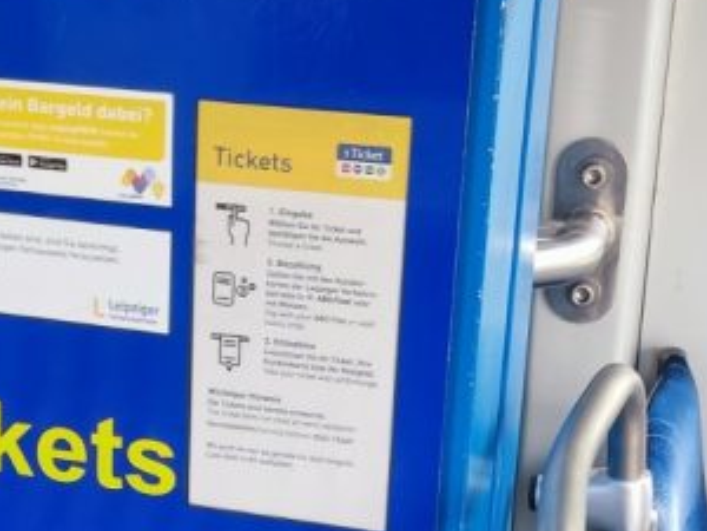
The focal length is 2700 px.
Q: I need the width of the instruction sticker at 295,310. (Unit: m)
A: That'd be about 0.1 m.
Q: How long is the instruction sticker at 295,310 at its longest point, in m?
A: Best guess, 0.2 m.
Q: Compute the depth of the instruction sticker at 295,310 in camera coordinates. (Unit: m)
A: Somewhere near 1.4 m.
